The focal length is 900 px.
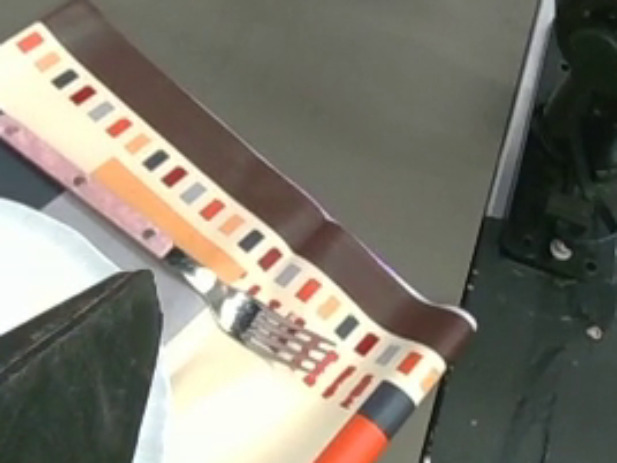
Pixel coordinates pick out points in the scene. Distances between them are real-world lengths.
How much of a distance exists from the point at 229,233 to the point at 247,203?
0.071 feet

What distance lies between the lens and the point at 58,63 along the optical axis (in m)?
0.516

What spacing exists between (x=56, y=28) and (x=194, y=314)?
0.189 m

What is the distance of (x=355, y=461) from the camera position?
43.2 centimetres

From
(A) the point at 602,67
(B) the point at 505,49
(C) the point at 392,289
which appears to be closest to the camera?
(A) the point at 602,67

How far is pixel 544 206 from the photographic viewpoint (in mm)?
527

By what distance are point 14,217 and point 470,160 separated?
264 millimetres

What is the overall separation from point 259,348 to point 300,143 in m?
0.129

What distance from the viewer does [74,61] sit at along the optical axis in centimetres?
51.8

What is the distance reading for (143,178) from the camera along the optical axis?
0.495 metres

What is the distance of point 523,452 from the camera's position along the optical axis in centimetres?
46.4

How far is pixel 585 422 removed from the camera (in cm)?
47.6

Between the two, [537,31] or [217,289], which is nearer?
[217,289]

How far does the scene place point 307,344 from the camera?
0.467 metres

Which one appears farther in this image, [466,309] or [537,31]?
[537,31]

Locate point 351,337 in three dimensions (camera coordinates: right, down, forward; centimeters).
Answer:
(2.3, 5.5, 47.7)

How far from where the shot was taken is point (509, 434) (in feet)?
1.533

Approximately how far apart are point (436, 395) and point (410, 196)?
11.8 cm

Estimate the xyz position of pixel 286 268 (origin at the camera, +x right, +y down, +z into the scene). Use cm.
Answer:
(-1.1, 1.9, 48.7)

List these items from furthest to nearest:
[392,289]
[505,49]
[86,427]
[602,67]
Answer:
1. [505,49]
2. [392,289]
3. [602,67]
4. [86,427]

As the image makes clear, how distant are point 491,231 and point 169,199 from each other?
0.185 meters

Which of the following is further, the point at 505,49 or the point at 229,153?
the point at 505,49

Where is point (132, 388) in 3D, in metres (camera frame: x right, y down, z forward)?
(-0.026, 0.024, 0.142)
